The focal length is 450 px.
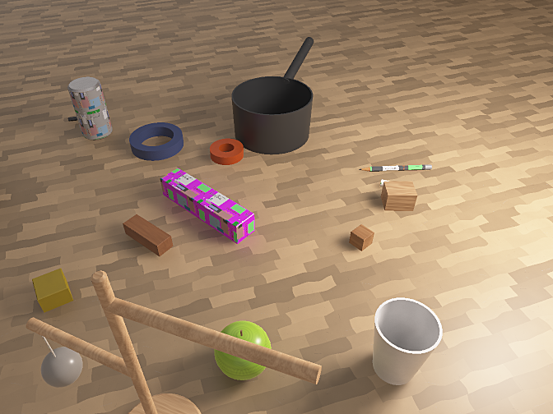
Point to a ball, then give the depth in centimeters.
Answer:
(61,367), 47.1 centimeters

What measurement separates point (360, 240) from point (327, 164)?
23.7cm

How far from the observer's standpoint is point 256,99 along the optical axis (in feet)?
3.39

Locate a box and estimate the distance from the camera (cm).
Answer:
(208, 205), 76.3 cm

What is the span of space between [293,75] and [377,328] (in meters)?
0.66

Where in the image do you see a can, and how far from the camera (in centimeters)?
(90, 108), 92.9 centimeters

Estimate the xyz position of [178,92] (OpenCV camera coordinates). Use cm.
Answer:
(-25.0, -29.5, 115.1)

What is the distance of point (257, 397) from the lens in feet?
1.83

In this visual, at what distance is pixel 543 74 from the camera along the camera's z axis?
1230 millimetres

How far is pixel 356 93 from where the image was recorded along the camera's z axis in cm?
115.0

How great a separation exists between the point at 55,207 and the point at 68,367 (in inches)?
16.69

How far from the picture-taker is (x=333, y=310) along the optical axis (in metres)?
0.66

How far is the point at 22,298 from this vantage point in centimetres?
66.2

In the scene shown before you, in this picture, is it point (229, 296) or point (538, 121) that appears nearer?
point (229, 296)

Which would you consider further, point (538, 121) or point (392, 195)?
point (538, 121)

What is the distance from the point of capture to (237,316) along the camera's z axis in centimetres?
64.6

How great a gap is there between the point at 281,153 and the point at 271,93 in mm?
170

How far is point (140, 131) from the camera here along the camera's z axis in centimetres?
96.8

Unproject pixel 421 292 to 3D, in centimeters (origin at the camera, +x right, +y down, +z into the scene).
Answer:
(21.5, 12.6, 68.5)

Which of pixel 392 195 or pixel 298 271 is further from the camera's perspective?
pixel 392 195
